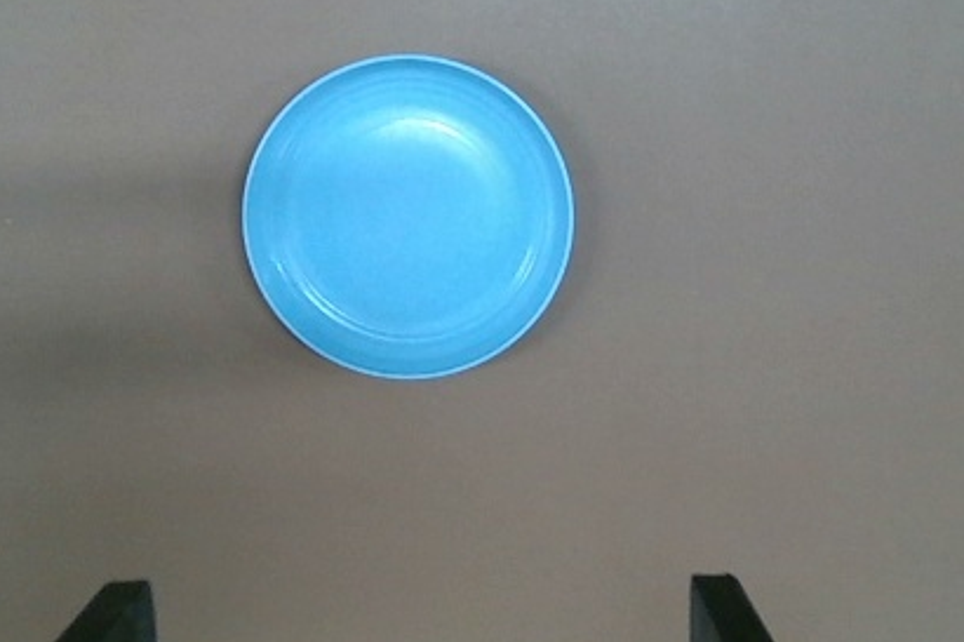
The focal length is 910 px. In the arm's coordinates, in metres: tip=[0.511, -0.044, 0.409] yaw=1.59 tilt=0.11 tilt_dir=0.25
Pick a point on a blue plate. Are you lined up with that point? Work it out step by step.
Blue plate: pixel (410, 217)
Where the gripper would land: (443, 207)
Gap right in the picture: about -0.020 m
Gap up in the picture: about -0.006 m
Picture right, in the arm's axes = (cos(yaw), sin(yaw)) = (cos(1.59), sin(1.59)) = (-0.019, 1.000)
Picture up, in the arm's axes = (-sin(yaw), cos(yaw)) = (-1.000, -0.019)
Move = gap right * picture right + gap up * picture up = -0.020 * (-0.019, 1.000) + (-0.006) * (-1.000, -0.019) = (0.006, -0.020) m
Goal = tip + move = (0.511, -0.044) + (0.006, -0.020) = (0.517, -0.064) m
Length of the move = sqrt(0.006^2 + (-0.020)^2) = 0.021 m
Lined up (within 0.02 m)? 0.021 >= 0.02, so no
